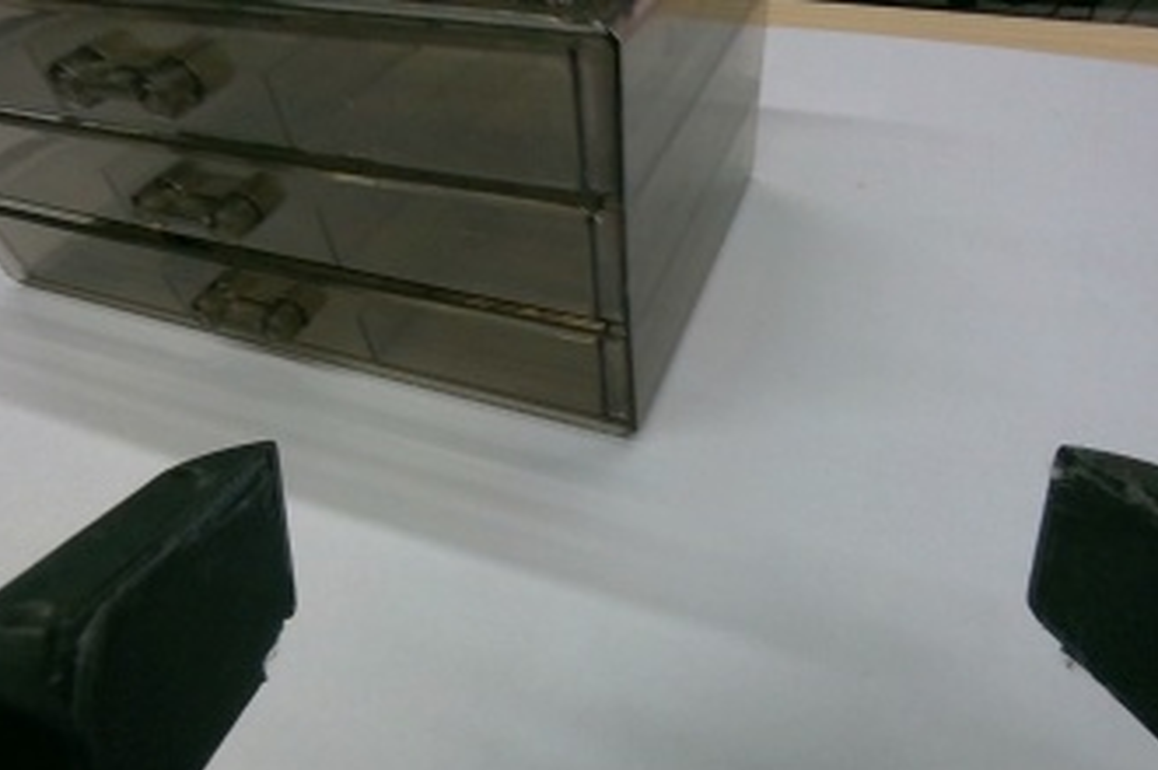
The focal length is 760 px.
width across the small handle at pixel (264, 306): 17 millimetres
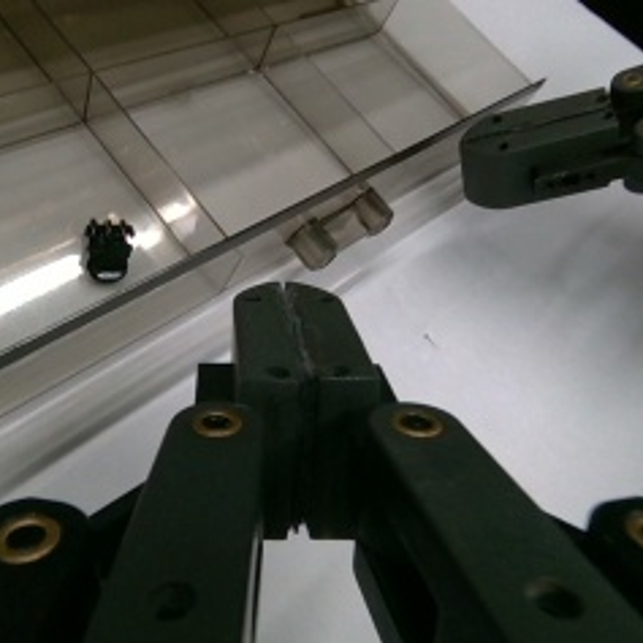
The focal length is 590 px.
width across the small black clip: 11 millimetres
